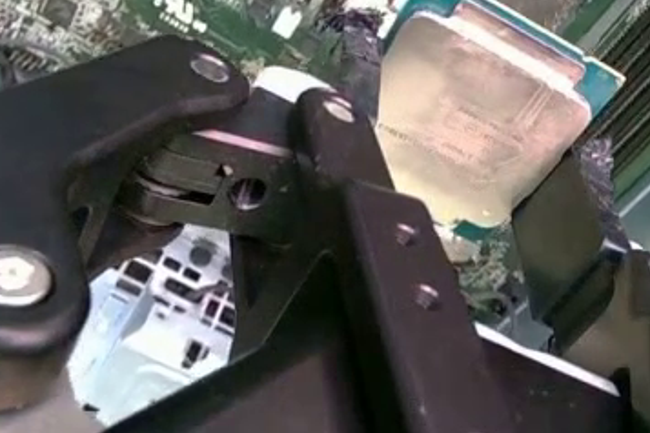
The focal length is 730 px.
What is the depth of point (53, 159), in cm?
7.5
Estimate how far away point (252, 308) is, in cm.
10.1
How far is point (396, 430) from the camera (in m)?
0.06
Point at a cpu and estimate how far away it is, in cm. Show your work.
Location: (487, 88)
Edges: (380, 58), (553, 162)
Apparent size = √((553 − 380)² + (162 − 58)²) = 202 px
Physical size ≈ 4.2 cm
Depth = focal length × physical size / apparent size = 730 × 4.2 / 202 = 15.2 cm
